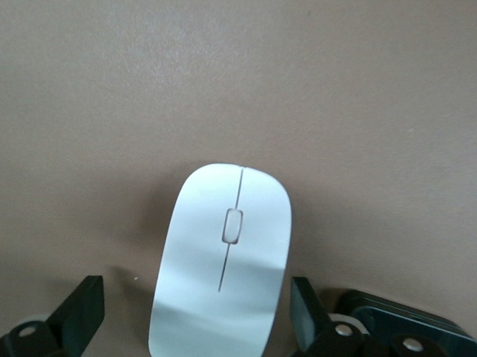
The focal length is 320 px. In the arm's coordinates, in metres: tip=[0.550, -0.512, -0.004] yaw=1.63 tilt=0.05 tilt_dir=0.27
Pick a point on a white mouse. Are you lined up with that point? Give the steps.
White mouse: at (221, 271)
Spot straight below the gripper: (197, 284)
Offset right in the image ≈ 0.012 m
Offset up in the image ≈ 0.014 m
Image right, in the arm's axes = (cos(yaw), sin(yaw)) = (cos(1.63), sin(1.63)) = (-0.059, 0.998)
Image up, in the arm's axes = (-sin(yaw), cos(yaw)) = (-0.998, -0.059)
Move = offset right * image right + offset up * image up = 0.012 * (-0.059, 0.998) + 0.014 * (-0.998, -0.059) = (-0.015, 0.011) m
Target = tip + move = (0.550, -0.512) + (-0.015, 0.011) = (0.535, -0.501) m
Length of the move = sqrt((-0.015)^2 + 0.011^2) = 0.019 m
Lined up (within 0.02 m)? 0.019 < 0.02, so yes
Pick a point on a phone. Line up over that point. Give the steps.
Phone: at (387, 319)
Spot straight below the gripper: (197, 284)
Offset right in the image ≈ 0.094 m
Offset up in the image ≈ -0.017 m
Image right, in the arm's axes = (cos(yaw), sin(yaw)) = (cos(1.63), sin(1.63)) = (-0.059, 0.998)
Image up, in the arm's axes = (-sin(yaw), cos(yaw)) = (-0.998, -0.059)
Move = offset right * image right + offset up * image up = 0.094 * (-0.059, 0.998) + (-0.017) * (-0.998, -0.059) = (0.011, 0.095) m
Target = tip + move = (0.550, -0.512) + (0.011, 0.095) = (0.561, -0.417) m
Length of the move = sqrt(0.011^2 + 0.095^2) = 0.096 m
Lined up to begin with (within 0.02 m)? 0.096 >= 0.02, so no
